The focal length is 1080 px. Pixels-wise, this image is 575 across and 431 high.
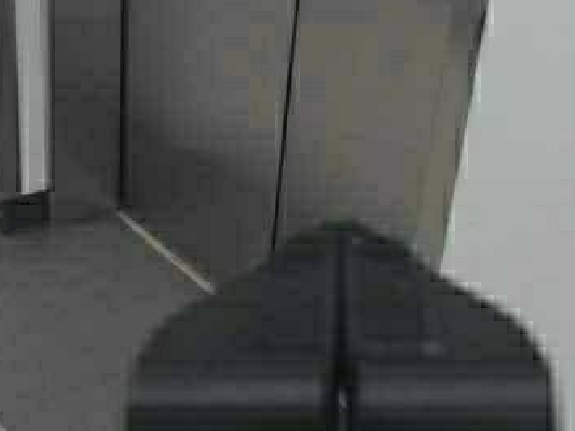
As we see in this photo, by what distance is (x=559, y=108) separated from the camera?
1039mm

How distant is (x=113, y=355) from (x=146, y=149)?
0.490 metres

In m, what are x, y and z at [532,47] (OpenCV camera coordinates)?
(0.242, -0.167, 1.046)

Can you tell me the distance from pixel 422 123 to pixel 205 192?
653 millimetres

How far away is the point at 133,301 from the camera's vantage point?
209.7 centimetres

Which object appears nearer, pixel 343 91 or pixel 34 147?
pixel 343 91

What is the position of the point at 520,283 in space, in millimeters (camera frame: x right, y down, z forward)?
(249, 73, 1135)

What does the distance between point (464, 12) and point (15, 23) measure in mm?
1224

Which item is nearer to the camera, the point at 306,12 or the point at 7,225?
the point at 306,12

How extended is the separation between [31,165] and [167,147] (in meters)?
0.300

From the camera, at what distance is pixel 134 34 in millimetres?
2161

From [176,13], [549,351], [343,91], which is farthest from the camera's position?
[176,13]

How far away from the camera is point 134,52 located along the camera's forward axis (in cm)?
217.9

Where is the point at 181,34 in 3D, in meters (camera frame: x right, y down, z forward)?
(-0.198, -0.340, 2.026)

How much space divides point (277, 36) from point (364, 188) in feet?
1.002

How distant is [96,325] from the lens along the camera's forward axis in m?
2.020

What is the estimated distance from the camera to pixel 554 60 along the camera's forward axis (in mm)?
1029

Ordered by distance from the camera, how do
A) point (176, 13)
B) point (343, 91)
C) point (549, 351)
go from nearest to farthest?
point (549, 351) → point (343, 91) → point (176, 13)

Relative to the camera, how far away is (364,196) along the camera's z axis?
170.6 centimetres

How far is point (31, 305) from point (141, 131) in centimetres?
42.8

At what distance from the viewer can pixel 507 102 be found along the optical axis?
3.568ft

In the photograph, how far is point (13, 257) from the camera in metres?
2.197

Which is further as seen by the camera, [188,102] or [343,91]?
[188,102]
